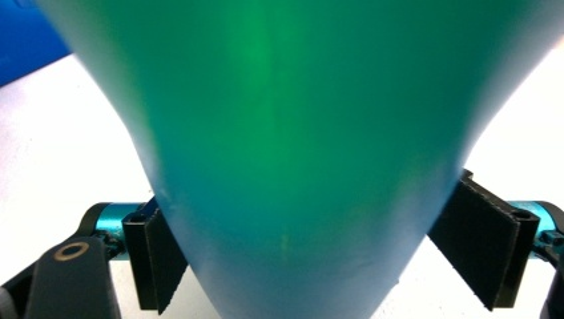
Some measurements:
Between pixel (x=491, y=177) and pixel (x=190, y=283), the more distant from the lens is pixel (x=491, y=177).
Between pixel (x=21, y=129) and pixel (x=482, y=166), the more distant from the lens is pixel (x=21, y=129).
Along the camera's viewing axis, pixel (x=148, y=192) is 182 mm out.
